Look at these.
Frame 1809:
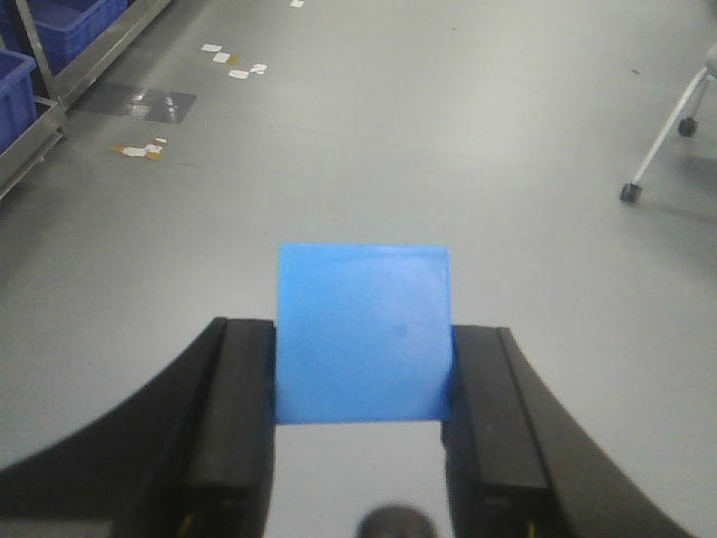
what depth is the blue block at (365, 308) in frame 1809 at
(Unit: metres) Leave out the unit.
0.12
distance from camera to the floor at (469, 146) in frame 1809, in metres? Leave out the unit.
1.80
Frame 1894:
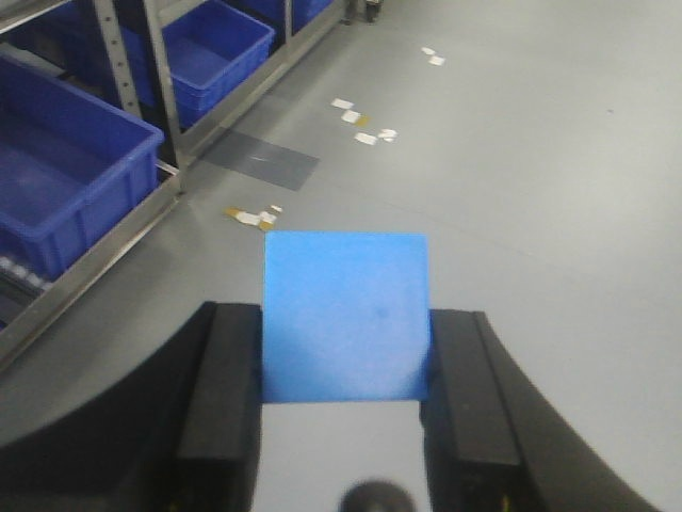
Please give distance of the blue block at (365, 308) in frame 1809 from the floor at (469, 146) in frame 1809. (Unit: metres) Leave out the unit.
1.76
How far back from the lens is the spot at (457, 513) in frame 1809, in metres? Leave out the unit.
0.11
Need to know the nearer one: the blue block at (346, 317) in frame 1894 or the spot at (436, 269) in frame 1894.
blue block at (346, 317) in frame 1894
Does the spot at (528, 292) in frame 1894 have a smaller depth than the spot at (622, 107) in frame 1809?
Yes.
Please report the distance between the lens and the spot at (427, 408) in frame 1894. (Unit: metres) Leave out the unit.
0.12
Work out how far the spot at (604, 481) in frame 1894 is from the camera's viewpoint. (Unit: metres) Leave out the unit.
0.08
